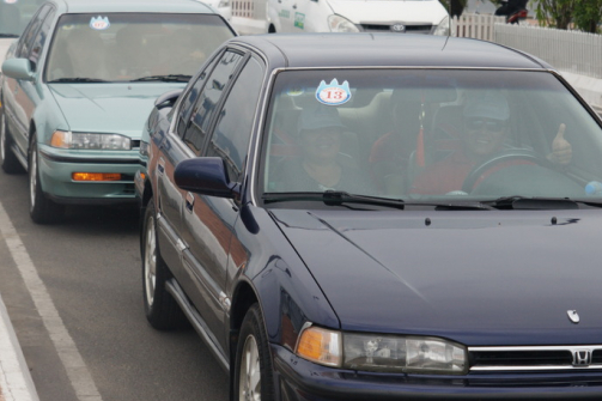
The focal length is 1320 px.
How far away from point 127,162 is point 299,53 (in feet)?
12.6

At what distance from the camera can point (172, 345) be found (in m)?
6.78

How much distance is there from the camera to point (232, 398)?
4897 mm

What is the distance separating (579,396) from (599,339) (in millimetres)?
192

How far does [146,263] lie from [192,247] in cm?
151

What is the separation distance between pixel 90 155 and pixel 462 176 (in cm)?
456

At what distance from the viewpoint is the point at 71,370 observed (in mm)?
6277

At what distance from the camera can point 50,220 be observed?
9933 millimetres

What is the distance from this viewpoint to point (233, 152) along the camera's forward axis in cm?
553

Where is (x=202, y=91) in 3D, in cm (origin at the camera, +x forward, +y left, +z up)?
(658, 49, 55)

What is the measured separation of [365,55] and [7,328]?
7.57ft

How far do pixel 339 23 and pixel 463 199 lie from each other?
51.1 feet

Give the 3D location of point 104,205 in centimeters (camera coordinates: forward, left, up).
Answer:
(967, 144, -4)

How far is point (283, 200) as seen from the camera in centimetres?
507

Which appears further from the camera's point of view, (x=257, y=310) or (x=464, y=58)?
(x=464, y=58)

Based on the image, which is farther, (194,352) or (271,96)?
(194,352)

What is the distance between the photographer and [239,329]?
4802 millimetres

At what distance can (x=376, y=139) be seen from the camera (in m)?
5.38

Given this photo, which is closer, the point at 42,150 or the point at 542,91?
the point at 542,91

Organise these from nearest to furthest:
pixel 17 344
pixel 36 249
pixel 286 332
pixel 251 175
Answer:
pixel 286 332 → pixel 251 175 → pixel 17 344 → pixel 36 249

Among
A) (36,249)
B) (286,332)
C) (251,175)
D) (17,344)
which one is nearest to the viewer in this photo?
(286,332)

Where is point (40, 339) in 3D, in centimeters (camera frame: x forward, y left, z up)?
(683, 135, -72)

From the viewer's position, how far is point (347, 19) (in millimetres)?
20492
